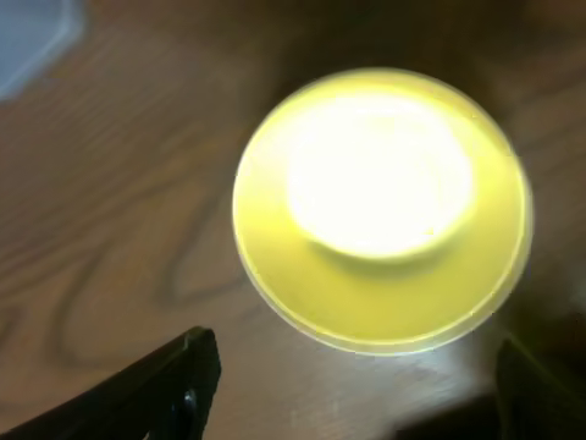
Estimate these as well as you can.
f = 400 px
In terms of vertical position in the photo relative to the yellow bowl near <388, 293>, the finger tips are further down.
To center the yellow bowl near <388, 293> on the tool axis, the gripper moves 0.7 in right and 1.8 in down.
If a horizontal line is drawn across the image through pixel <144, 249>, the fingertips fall below it.
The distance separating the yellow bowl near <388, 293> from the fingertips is 4.1 in.
